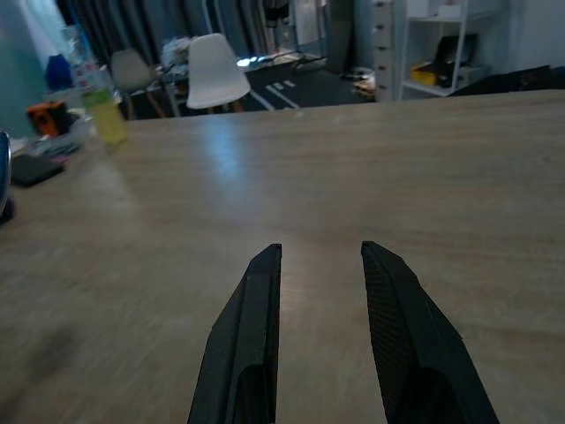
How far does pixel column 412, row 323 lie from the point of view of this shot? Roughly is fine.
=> 0.07 metres or so.
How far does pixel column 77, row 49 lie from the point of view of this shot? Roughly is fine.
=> 0.57 metres or so.
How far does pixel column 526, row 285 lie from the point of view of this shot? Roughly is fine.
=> 0.22 metres or so.
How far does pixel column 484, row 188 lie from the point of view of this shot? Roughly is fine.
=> 0.32 metres or so.
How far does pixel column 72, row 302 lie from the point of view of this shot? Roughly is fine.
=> 0.28 metres or so.
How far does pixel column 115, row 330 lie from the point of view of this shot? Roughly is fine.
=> 0.25 metres or so.
